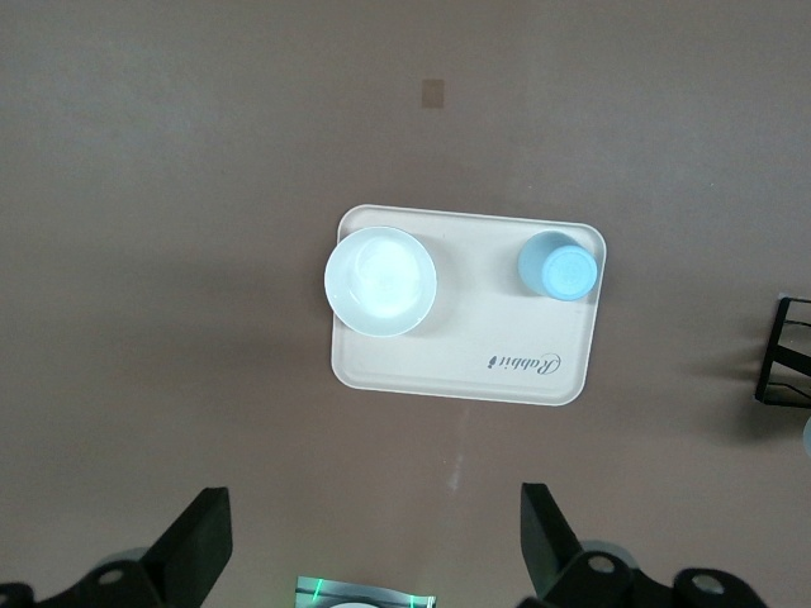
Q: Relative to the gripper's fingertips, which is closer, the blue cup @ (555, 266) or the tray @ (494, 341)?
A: the blue cup
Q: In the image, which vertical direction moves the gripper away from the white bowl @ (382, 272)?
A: down
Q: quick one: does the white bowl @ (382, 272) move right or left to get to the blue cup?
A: right
